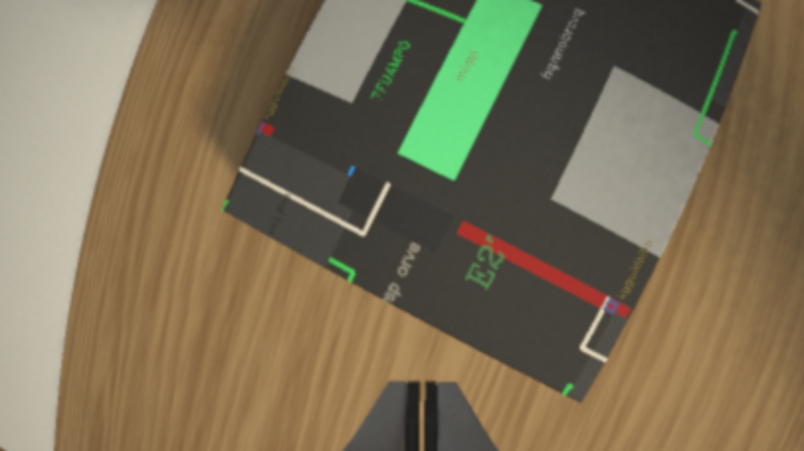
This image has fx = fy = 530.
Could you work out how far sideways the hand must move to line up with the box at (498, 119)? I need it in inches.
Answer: 0.9 in to the right
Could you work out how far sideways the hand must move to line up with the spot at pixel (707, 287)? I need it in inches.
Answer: 4.3 in to the right
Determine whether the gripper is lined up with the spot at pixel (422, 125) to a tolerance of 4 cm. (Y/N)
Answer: N
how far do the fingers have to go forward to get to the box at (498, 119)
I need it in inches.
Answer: 3.2 in
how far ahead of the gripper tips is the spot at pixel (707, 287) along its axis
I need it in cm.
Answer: 9.5 cm
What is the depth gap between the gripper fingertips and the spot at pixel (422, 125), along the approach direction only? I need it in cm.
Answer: 8.4 cm
